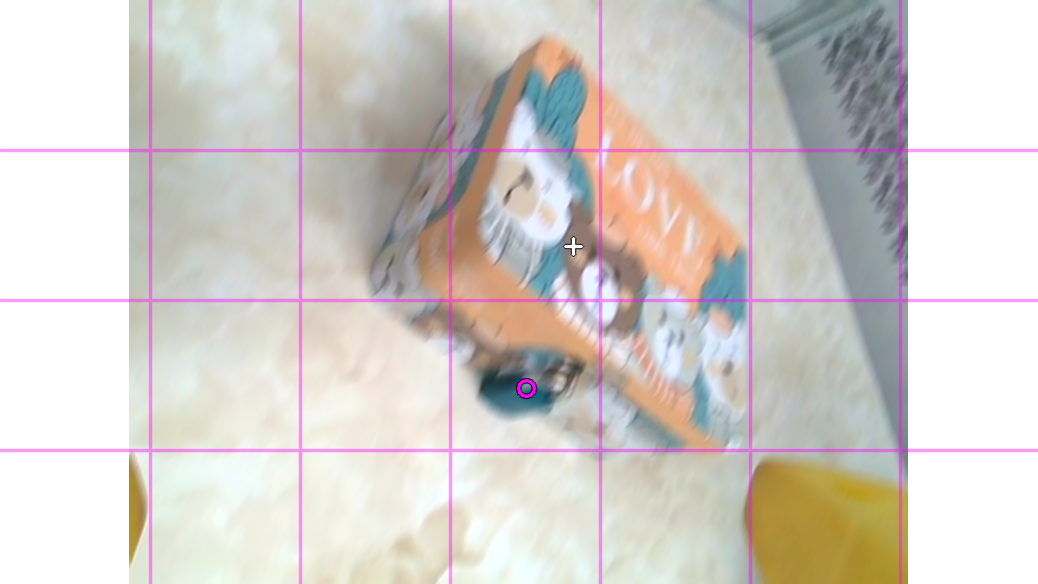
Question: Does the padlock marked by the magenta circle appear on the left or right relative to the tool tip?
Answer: right

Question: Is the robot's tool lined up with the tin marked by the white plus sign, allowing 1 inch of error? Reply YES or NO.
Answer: NO

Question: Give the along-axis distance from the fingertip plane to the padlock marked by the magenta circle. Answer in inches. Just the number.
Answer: 5.8

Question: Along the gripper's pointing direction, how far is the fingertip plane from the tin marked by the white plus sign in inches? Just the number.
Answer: 5.8

